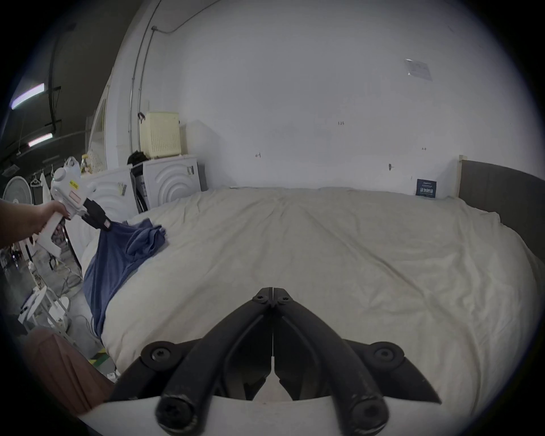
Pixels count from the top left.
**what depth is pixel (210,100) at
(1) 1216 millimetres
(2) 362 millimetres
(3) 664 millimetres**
1

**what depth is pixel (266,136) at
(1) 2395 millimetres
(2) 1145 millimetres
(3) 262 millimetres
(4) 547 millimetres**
2

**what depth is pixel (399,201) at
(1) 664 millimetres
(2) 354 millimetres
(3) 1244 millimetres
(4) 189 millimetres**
1

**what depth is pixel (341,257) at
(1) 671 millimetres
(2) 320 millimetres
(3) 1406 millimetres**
2

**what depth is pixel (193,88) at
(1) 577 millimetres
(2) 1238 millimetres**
2

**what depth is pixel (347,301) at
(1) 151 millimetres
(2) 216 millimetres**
2

